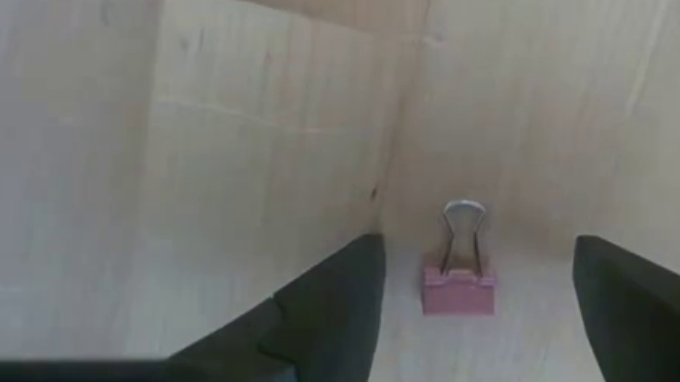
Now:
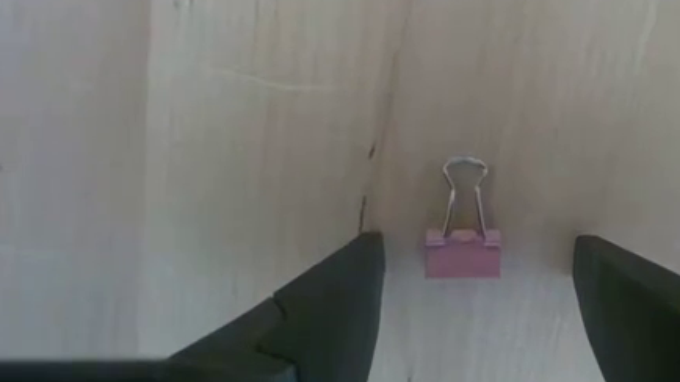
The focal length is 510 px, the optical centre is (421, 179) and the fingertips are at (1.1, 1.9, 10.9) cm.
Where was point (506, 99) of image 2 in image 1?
[506, 147]
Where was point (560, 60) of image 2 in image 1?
[557, 110]
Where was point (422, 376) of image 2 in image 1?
out of view
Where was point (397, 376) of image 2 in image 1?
out of view
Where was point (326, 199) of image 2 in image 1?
[325, 234]
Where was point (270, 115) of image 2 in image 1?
[274, 154]
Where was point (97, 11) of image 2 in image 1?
[101, 46]
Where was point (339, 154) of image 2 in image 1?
[341, 193]
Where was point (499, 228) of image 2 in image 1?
[494, 267]
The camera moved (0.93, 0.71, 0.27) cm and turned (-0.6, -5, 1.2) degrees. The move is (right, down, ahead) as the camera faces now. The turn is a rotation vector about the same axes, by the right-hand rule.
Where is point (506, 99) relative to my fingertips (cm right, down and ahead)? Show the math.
Same point in image 1: (506, 147)
Lens distortion: small
With the camera's turn undone = (506, 147) rotated by (0.6, 5, -1.2) degrees = (552, 139)
Shift in x = 552 − 506 = 46 px
Pixels from centre = 552 − 421 = 131 px
Depth = (focal length × move right − pixels from centre × move ahead) / shift = (510 × 0.93 − 131 × 0.27) / 46 = (474.3 − 35.37) / 46 = 438.93 / 46 = 9.5 cm
Right of the camera = (x − centre x) × depth / focal length = (506 − 421) × 9.5 / 510 = 1.6 cm
Down from the camera = (y − centre y) × depth / focal length = (99 − 179) × 9.5 / 510 = -1.5 cm
From the fingertips = (right, down, depth) − fingertips = (1.6, -1.5, 9.5) − (1.1, 1.9, 10.9) = (0.5, -3.4, -1.4) cm
Would closing now pinch that exact spot? no
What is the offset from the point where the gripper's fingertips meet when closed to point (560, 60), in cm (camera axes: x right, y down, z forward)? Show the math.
Same point in image 1: (557, 110)
Lens distortion: small
With the camera's turn undone = (557, 110) rotated by (0.6, 5, -1.2) degrees = (605, 99)
Shift in x = 605 − 560 = 45 px
Pixels from centre = 605 − 421 = 184 px
Depth = (focal length × move right − pixels from centre × move ahead) / shift = (510 × 0.93 − 184 × 0.27) / 45 = (474.3 − 49.68) / 45 = 424.62 / 45 = 9.4 cm
Right of the camera = (x − centre x) × depth / focal length = (560 − 421) × 9.4 / 510 = 2.6 cm
Down from the camera = (y − centre y) × depth / focal length = (60 − 179) × 9.4 / 510 = -2.2 cm
From the fingertips = (right, down, depth) − fingertips = (2.6, -2.2, 9.4) − (1.1, 1.9, 10.9) = (1.5, -4.1, -1.5) cm
Would closing now pinch that exact spot? no
